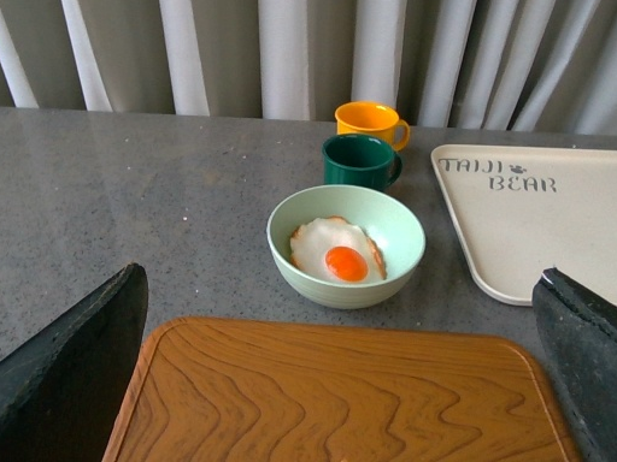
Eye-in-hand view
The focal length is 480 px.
- delta to the wooden board seen at (223, 389) (gripper frame): 0.06 m left / 0.21 m down / 0.13 m forward
- fingers to the pale green bowl seen at (394, 227) forward along the gripper's axis: 0.28 m
- end effector lateral offset to the pale green bowl seen at (394, 227): 0.08 m right
- jaw tip to the fried egg seen at (333, 250) distance: 0.32 m
